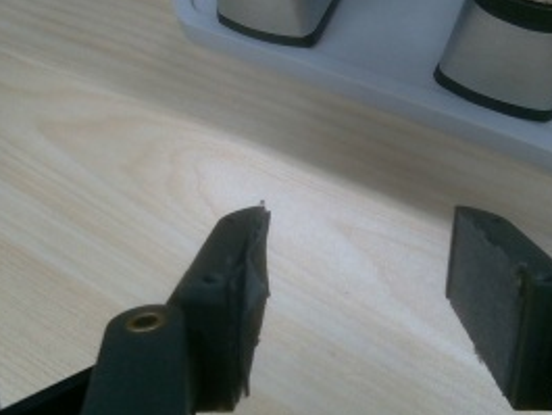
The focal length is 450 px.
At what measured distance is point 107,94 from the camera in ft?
0.752

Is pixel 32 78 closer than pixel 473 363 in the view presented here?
No

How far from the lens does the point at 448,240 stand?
0.163 meters

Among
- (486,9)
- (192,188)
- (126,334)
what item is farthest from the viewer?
(192,188)

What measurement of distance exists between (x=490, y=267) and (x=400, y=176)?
0.329 feet

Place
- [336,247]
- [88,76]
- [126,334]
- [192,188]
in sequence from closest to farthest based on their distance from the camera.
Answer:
[126,334]
[336,247]
[192,188]
[88,76]

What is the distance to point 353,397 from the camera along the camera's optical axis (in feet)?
0.493

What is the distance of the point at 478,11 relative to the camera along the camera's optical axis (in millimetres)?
147

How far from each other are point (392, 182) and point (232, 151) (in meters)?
0.071

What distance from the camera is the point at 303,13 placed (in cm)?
19.1

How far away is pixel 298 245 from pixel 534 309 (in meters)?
0.113

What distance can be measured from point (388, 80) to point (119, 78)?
132mm

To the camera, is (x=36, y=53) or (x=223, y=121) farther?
(x=36, y=53)

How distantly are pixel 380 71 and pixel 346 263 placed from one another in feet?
0.275

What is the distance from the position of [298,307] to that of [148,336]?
0.105 m

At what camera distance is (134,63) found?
23.4 centimetres

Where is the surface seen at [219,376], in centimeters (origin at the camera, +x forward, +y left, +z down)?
(7.4, 0.9, 2.7)

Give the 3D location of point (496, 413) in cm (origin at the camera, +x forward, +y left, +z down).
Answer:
(13.8, -7.1, 6.6)

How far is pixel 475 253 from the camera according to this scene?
8.7 centimetres

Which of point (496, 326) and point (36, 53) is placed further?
point (36, 53)

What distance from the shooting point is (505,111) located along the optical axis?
0.557ft

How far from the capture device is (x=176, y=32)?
0.776ft

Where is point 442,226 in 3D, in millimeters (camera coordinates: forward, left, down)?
(166, -63, 7)
